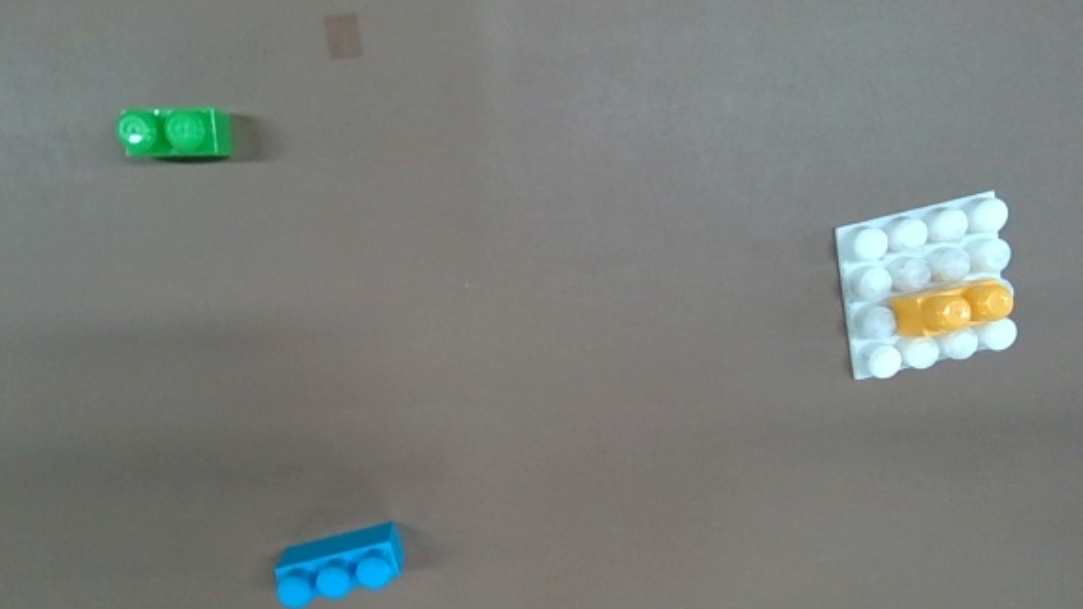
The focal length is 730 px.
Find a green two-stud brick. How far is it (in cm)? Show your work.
Position in the image: (194, 132)
Edge pixels: (119, 133), (230, 133)
Size in pixels = 230 − 119 = 111 px
True size ≈ 7.1 cm
Depth = focal length × true size ÷ size in pixels = 730 × 7.1 ÷ 111 = 46.7 cm
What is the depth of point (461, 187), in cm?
54.9
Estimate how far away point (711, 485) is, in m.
0.613
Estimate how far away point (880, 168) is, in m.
0.561
